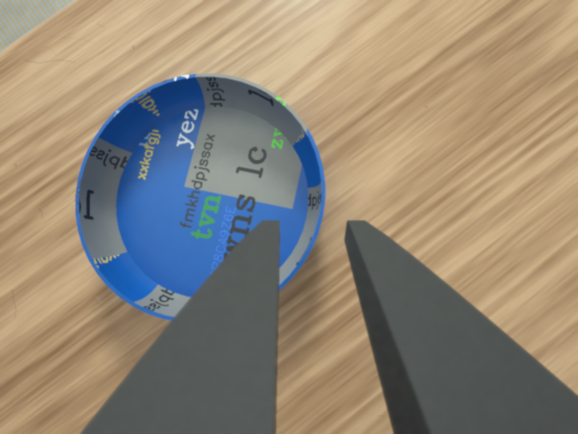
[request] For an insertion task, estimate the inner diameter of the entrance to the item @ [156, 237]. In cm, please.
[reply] 12.0 cm
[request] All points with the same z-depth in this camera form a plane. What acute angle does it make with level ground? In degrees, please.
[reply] 8°
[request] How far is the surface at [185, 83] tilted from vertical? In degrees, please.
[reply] 4°
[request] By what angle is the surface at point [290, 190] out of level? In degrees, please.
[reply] 0°
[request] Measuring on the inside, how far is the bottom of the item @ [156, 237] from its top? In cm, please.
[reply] 1.9 cm
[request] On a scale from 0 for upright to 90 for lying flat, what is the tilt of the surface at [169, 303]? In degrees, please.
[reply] 21°
